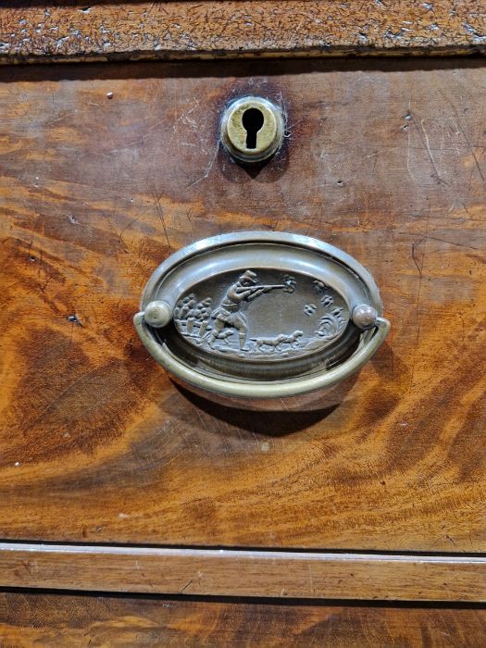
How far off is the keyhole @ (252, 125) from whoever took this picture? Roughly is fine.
270 millimeters.
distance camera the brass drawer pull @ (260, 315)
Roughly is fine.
268 millimeters.
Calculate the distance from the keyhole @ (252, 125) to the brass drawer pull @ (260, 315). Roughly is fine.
68 millimeters.
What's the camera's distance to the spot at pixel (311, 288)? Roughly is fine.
265 millimeters.
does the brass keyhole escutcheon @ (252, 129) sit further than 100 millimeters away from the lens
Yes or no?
Yes.
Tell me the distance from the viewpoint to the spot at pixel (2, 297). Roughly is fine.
281 millimeters.
